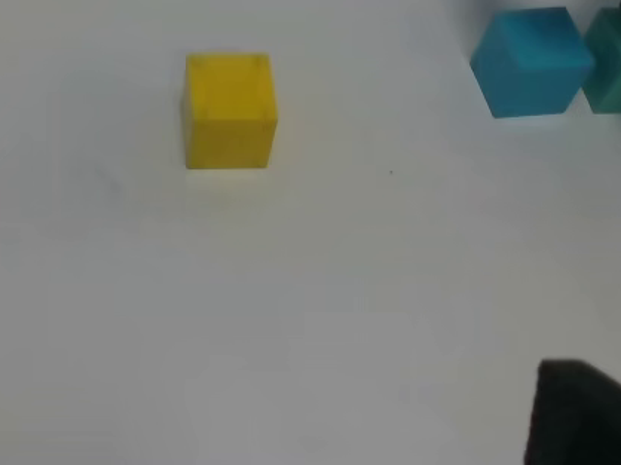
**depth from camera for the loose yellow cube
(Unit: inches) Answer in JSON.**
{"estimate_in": 16}

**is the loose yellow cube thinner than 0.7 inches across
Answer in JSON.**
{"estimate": false}

